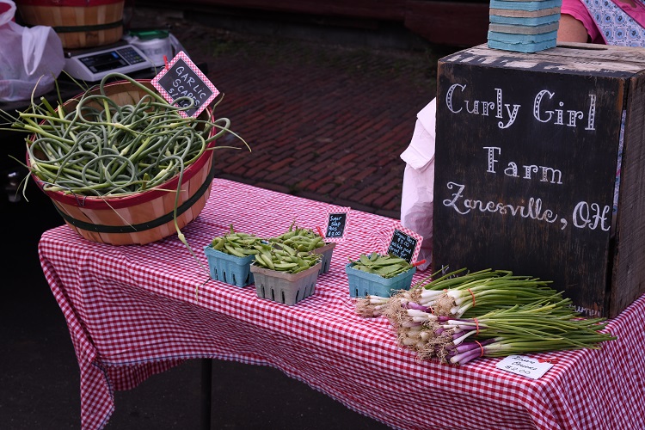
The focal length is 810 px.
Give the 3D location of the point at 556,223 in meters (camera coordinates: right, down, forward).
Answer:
(0.63, 0.02, 2.18)

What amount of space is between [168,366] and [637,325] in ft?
6.04

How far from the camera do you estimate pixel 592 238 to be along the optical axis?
2.13 metres

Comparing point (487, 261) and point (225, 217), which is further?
point (225, 217)

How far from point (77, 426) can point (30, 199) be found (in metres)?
2.65

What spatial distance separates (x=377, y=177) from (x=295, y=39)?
4.18 m

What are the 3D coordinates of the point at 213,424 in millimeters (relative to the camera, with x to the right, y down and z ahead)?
(-485, 933, 3613)

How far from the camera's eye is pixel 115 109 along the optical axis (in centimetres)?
308

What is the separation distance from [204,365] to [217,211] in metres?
0.60

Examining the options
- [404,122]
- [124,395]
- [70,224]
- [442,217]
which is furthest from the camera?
[404,122]

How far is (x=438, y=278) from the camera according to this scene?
8.09 ft

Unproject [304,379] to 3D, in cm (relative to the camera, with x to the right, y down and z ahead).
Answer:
(-6, 54, 265)

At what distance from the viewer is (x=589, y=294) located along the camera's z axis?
2.20 meters

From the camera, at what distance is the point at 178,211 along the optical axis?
2.74 metres

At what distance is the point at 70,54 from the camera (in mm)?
4953

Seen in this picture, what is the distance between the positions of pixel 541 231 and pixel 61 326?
9.88 feet

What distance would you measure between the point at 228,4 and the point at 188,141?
7.68 metres

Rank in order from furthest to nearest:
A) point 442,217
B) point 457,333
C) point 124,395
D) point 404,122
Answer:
1. point 404,122
2. point 124,395
3. point 442,217
4. point 457,333

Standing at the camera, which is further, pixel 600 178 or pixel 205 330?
pixel 205 330

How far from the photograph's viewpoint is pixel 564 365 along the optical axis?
6.52 feet

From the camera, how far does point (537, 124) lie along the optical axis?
2123 millimetres

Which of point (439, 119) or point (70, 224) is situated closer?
point (439, 119)

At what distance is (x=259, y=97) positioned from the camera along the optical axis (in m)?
8.20
